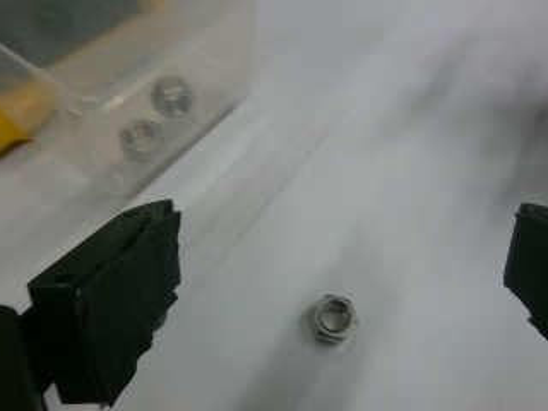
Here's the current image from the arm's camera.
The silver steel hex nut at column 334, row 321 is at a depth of 18cm.
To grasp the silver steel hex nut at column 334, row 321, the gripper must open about 2cm.
